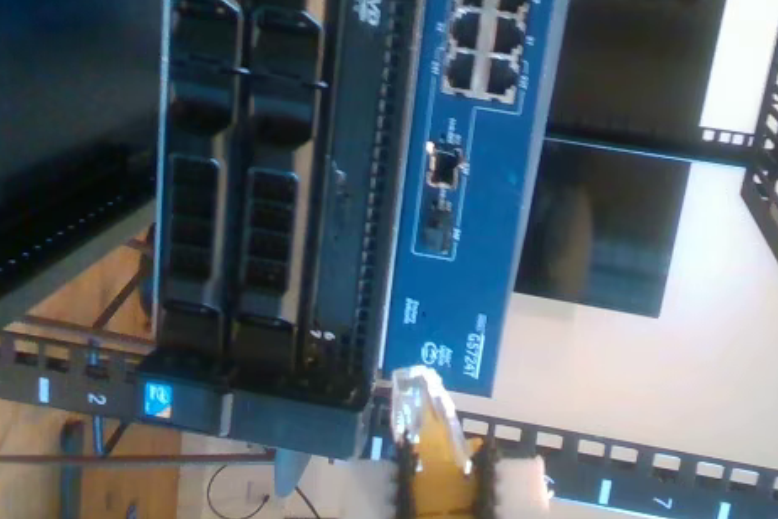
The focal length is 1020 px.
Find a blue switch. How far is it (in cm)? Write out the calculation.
Pixel: (485, 113)
Opposite edges: (413, 106), (544, 129)
Apparent size = √((544 - 413)² + (129 - 106)²) = 133 px
Real size ≈ 4.8 cm
Distance = focal length · real size / apparent size = 1020 · 4.8 / 133 = 36.8 cm
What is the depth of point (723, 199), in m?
2.790
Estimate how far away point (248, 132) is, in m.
0.359
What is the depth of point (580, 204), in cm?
284.7
